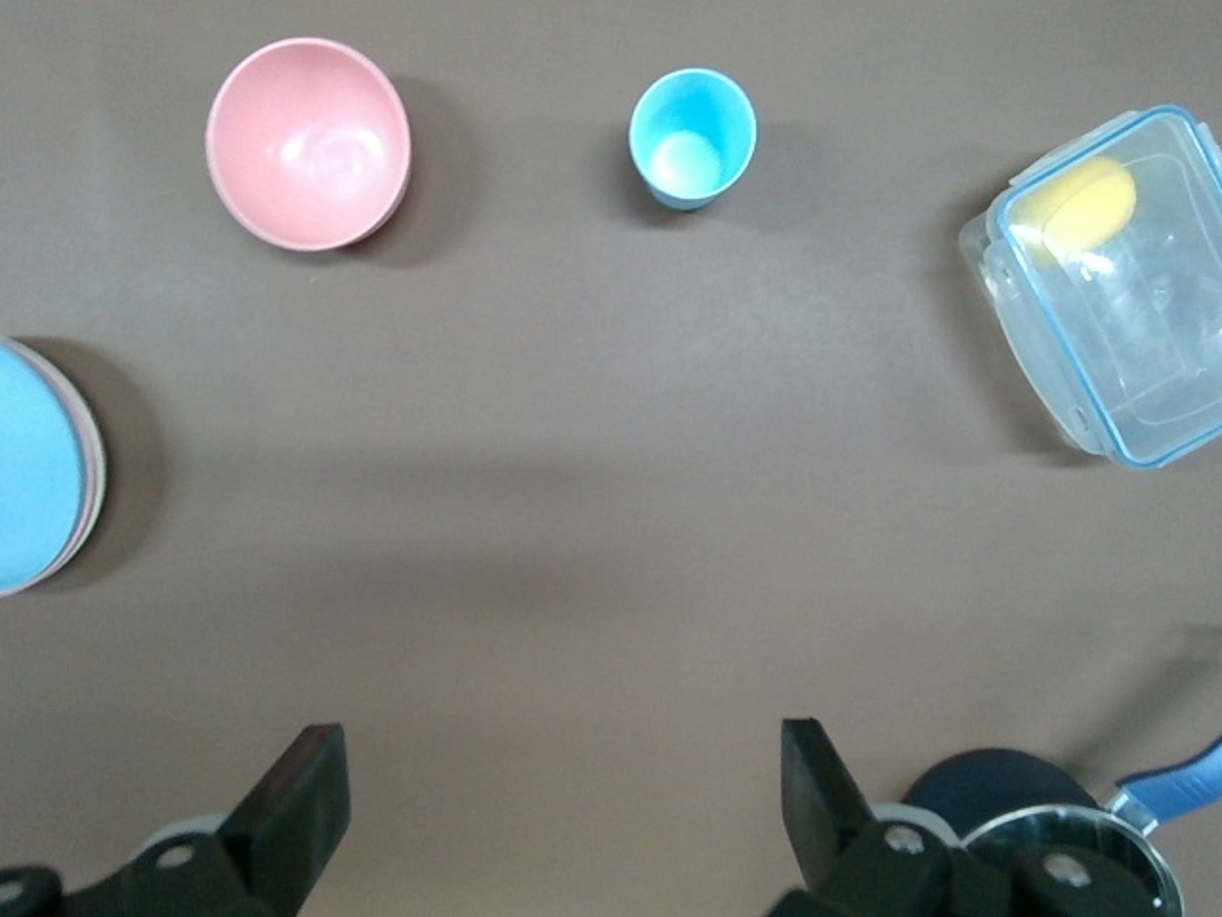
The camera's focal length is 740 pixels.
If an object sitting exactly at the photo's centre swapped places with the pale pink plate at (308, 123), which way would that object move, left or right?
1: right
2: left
2
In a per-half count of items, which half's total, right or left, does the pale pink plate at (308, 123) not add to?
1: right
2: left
1
